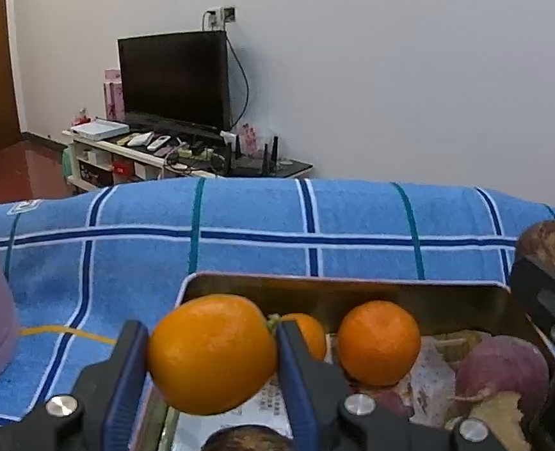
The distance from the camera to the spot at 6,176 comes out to 104.6 inches.
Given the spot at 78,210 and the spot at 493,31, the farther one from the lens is the spot at 493,31.
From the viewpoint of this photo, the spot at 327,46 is 54.1 inches away.
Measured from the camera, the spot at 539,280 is 4.5 inches away.
